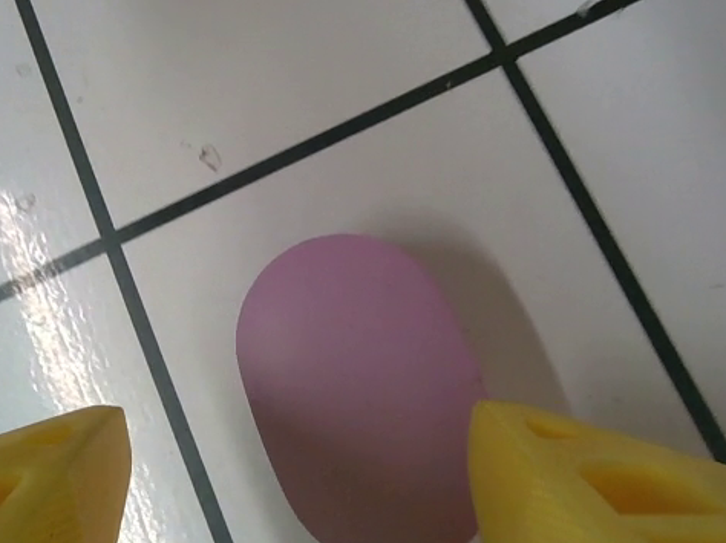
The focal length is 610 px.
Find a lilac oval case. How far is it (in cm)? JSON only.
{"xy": [363, 421], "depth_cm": 10.6}
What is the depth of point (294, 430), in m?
0.107
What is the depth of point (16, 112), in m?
0.154
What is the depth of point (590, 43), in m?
0.132
